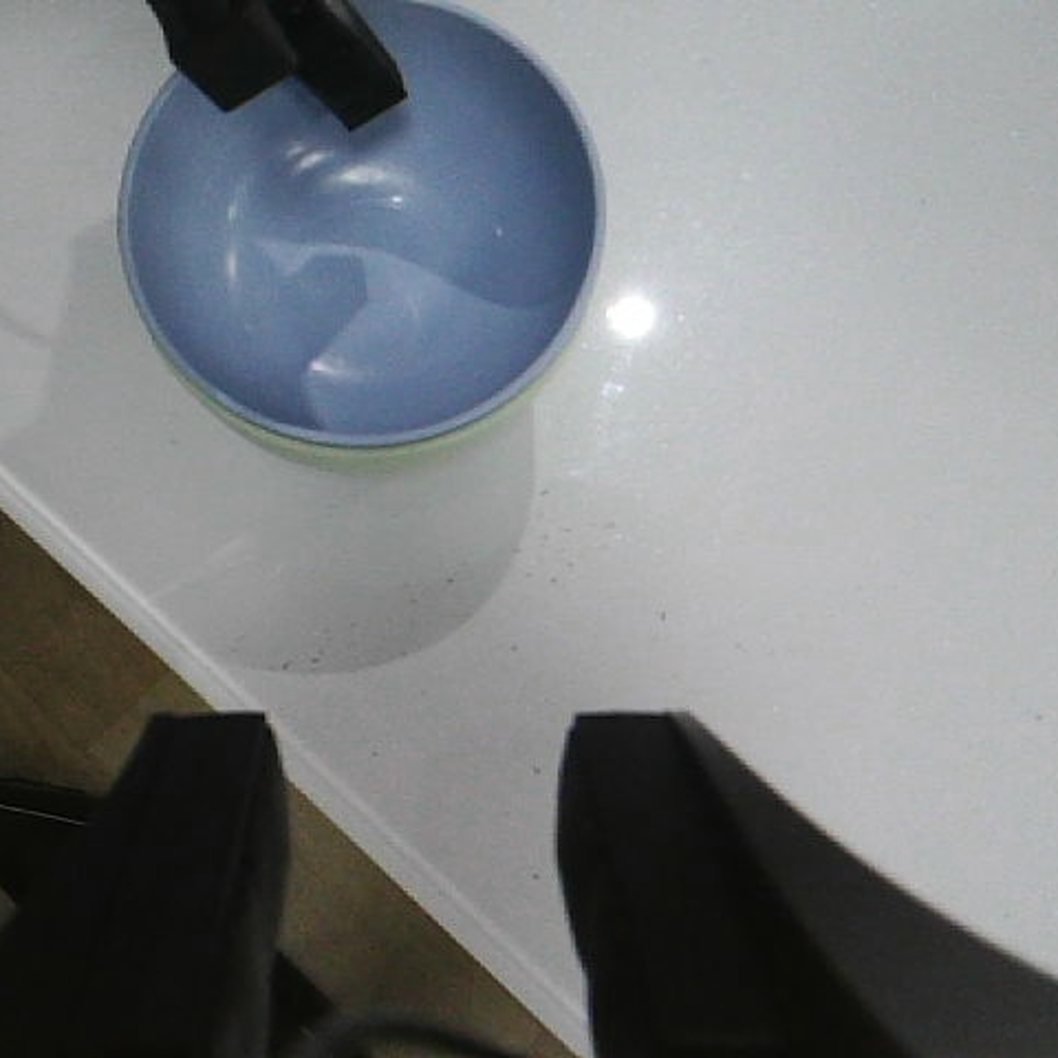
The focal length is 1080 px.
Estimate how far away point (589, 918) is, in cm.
9.6
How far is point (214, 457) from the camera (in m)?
0.361
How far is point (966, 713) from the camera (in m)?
0.324
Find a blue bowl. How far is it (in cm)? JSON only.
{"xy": [362, 287], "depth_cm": 36.2}
